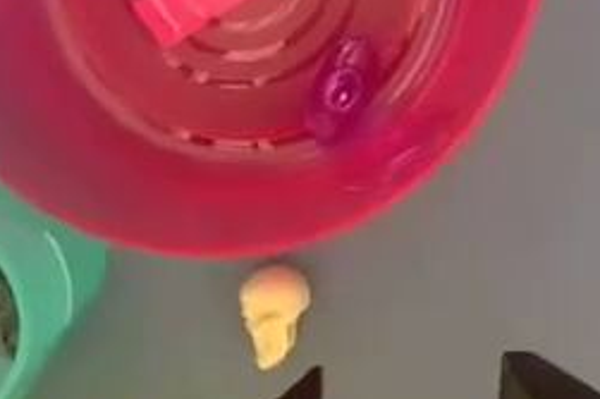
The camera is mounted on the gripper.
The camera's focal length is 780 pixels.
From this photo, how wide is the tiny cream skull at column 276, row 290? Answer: 1.5 cm.
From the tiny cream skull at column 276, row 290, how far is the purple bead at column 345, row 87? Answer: 4.9 cm.
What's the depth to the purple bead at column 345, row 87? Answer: 17.4 cm.
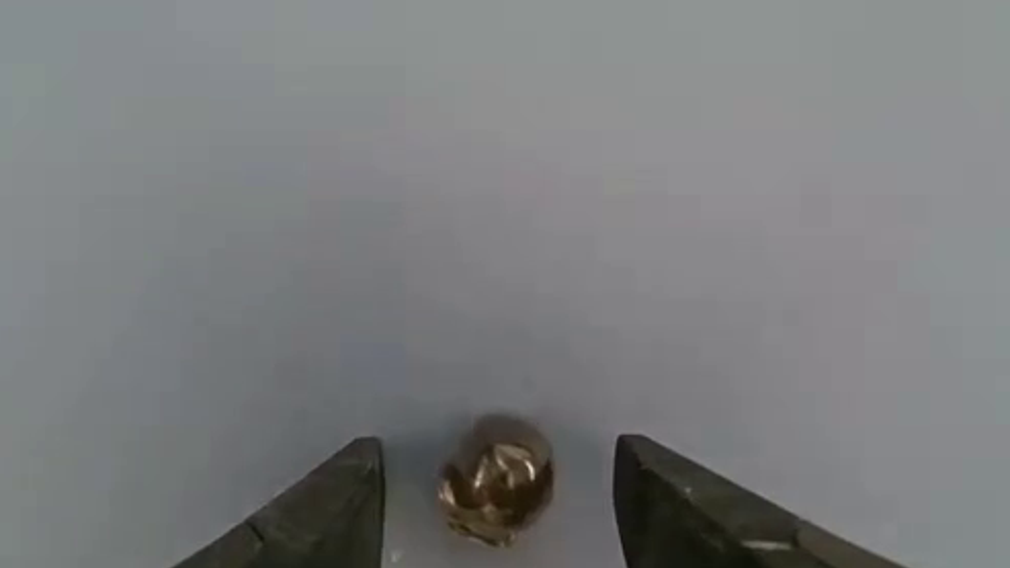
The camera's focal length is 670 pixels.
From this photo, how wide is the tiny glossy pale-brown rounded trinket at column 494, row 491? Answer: 1.6 cm.
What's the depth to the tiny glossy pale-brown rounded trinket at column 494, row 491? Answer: 10.2 cm.
